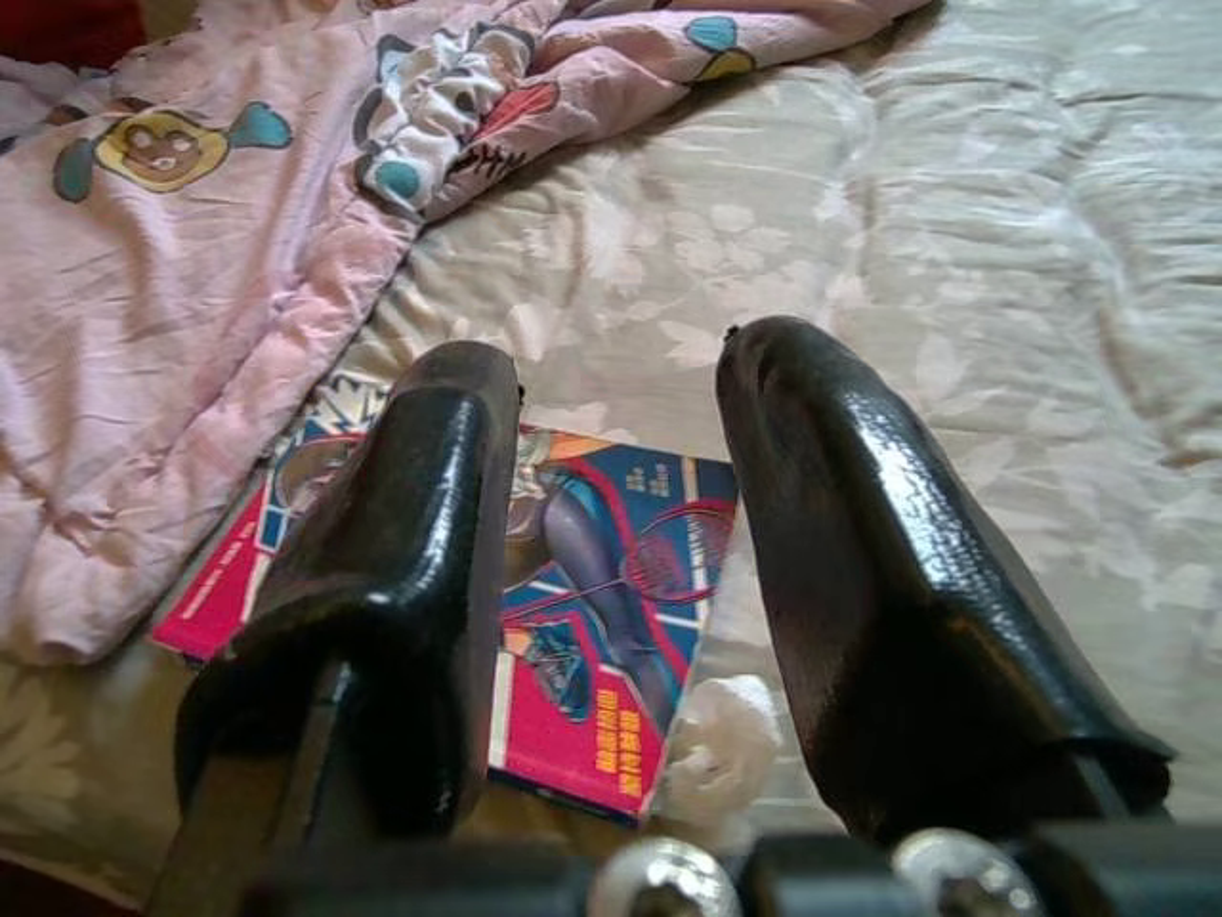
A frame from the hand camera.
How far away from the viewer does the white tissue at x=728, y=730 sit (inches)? Approximately 10.0 inches.
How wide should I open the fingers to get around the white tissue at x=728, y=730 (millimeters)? It's about 34 millimeters across.
